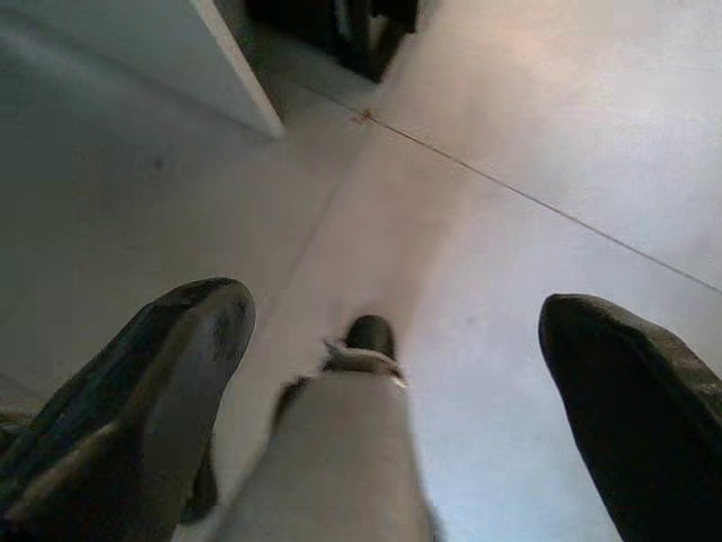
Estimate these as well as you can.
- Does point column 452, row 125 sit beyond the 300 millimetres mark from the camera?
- Yes.
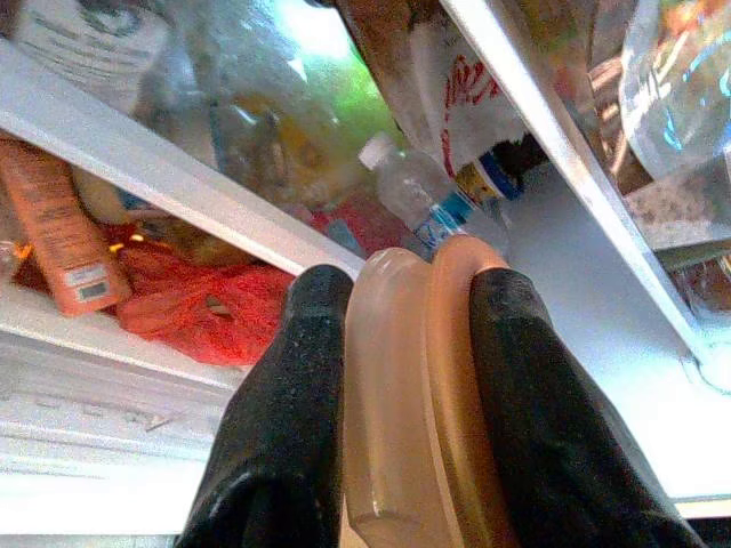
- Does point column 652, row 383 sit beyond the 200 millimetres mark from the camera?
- Yes.
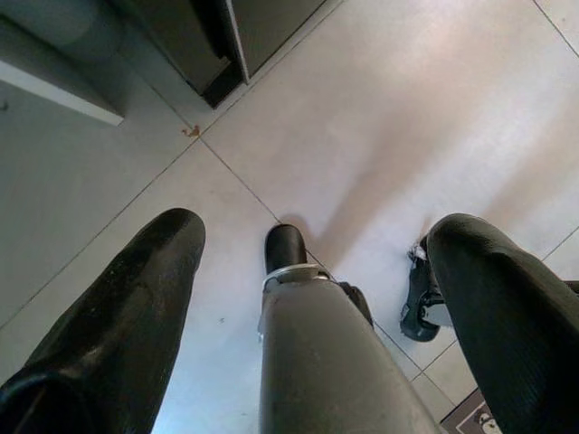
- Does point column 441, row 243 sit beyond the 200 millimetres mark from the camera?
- No.
